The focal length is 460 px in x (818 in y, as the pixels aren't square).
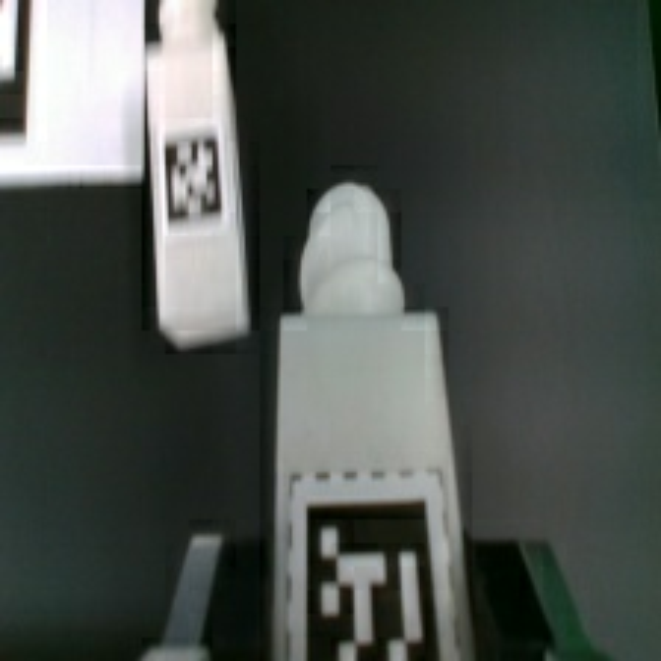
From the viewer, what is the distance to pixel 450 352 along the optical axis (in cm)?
21.2

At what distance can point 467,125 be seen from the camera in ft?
0.731

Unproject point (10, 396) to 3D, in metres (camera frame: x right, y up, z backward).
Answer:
(-0.134, -0.017, -0.193)

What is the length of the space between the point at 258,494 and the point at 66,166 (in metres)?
0.115

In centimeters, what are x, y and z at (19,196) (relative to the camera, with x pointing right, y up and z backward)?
(-13.5, 3.1, -20.0)

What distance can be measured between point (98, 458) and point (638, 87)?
271 mm

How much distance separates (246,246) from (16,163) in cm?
9.9

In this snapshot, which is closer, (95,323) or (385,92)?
(95,323)

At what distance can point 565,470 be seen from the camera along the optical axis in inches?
8.31

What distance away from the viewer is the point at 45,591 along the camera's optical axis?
187mm

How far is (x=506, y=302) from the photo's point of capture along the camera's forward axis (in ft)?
0.709

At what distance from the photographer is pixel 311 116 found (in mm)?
216

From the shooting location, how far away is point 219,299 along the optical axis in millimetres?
172

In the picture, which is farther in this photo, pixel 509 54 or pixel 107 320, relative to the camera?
pixel 509 54

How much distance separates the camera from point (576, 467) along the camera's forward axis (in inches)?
8.33

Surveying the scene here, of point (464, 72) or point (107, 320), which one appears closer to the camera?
point (107, 320)

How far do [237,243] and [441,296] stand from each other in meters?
0.094

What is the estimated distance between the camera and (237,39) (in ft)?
0.708

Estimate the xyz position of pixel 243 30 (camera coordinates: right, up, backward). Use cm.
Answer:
(-4.3, 7.7, -21.6)
